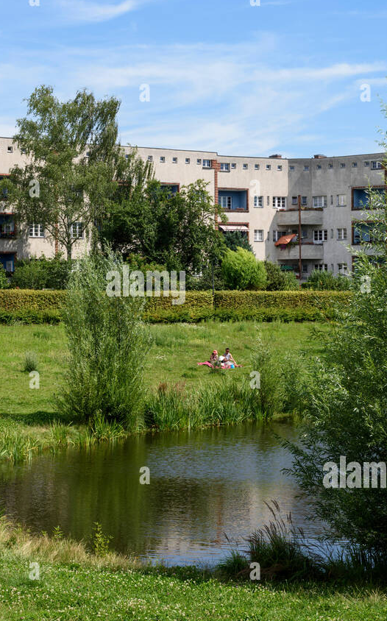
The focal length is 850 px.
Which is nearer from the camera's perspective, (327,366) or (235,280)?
(327,366)

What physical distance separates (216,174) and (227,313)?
96.9ft

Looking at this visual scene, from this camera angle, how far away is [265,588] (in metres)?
11.0

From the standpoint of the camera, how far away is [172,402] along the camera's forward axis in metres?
27.6

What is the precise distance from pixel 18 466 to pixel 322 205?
5847cm

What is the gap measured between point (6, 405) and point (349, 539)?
55.5ft

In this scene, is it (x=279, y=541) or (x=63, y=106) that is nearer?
(x=279, y=541)

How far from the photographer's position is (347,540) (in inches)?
524

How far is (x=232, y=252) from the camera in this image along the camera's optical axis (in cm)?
5832

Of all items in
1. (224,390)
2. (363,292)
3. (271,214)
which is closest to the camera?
(363,292)

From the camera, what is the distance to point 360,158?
7421 cm

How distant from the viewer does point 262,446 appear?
24.5 metres

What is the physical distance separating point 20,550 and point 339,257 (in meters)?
63.0

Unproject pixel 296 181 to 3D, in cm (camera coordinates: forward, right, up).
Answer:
(7684, 919, 1160)

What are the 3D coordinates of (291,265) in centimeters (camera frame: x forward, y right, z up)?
(7554, 866, 400)

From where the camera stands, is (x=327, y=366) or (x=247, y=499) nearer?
(x=327, y=366)

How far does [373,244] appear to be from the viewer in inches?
516

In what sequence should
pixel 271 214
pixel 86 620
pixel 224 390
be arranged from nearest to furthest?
pixel 86 620 < pixel 224 390 < pixel 271 214

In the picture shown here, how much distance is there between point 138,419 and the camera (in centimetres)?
2582

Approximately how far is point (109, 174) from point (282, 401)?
34.8 meters

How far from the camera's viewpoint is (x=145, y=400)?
26.4m

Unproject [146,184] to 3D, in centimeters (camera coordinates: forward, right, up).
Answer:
(6225, -344, 928)

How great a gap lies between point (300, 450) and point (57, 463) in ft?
32.1
